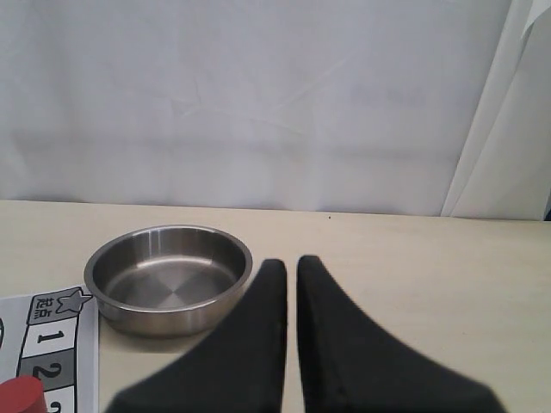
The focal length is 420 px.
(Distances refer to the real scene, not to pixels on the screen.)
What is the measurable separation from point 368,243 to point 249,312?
57.9cm

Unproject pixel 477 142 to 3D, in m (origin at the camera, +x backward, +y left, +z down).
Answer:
(-0.681, -0.323, -0.075)

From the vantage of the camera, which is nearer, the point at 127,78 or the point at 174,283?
the point at 174,283

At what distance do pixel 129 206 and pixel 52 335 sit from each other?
31.2 cm

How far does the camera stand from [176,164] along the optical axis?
27.75 inches

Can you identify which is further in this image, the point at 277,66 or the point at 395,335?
the point at 277,66

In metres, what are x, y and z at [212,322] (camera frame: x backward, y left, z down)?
(-0.431, 0.063, 0.134)

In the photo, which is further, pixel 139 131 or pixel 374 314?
pixel 139 131

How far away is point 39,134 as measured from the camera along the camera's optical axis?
2.231 ft

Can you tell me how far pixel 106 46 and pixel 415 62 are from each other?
0.461 meters

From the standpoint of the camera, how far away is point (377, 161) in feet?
2.326

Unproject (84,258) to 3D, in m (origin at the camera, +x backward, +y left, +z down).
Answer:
(-0.554, 0.246, 0.089)

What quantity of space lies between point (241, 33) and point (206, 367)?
2.030 feet

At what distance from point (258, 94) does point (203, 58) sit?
9.8 cm

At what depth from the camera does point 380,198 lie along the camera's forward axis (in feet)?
2.421

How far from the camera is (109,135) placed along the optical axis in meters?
0.682

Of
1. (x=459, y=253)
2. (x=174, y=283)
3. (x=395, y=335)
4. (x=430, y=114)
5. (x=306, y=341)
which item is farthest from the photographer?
(x=430, y=114)

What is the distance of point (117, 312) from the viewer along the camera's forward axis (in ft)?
1.325

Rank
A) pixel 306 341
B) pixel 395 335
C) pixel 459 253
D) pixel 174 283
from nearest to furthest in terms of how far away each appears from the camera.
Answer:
pixel 306 341 → pixel 395 335 → pixel 174 283 → pixel 459 253

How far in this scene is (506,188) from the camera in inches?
28.22

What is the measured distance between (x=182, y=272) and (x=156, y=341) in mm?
120

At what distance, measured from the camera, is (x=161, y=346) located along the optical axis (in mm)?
417

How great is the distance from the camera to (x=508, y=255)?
63.6 cm
